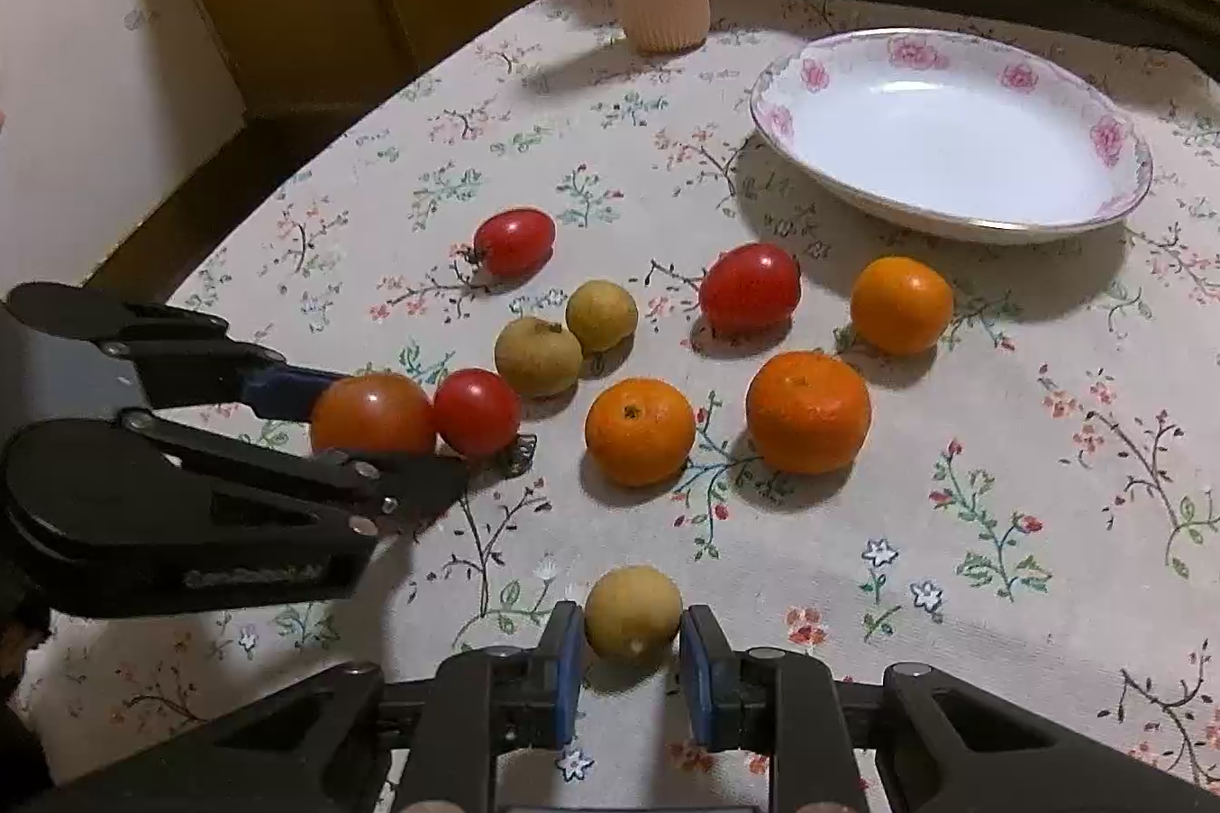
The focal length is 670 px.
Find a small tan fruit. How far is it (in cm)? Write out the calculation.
Pixel: (539, 357)
Edges: (494, 357), (581, 357)
Size in pixels = 581 - 494 = 87 px
Real size ≈ 3.0 cm
Distance from the camera = focal length × real size / size in pixels = 670 × 3.0 / 87 = 23.1 cm
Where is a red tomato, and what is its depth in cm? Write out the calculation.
Pixel: (478, 410)
Edges: (477, 369), (477, 458)
Size in pixels = 458 - 369 = 89 px
Real size ≈ 2.9 cm
Distance from the camera = focal length × real size / size in pixels = 670 × 2.9 / 89 = 21.8 cm
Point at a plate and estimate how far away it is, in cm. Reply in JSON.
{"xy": [944, 133], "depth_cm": 27.0}
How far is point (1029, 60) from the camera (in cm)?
25.7
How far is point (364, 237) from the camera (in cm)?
31.2
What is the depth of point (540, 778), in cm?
16.6
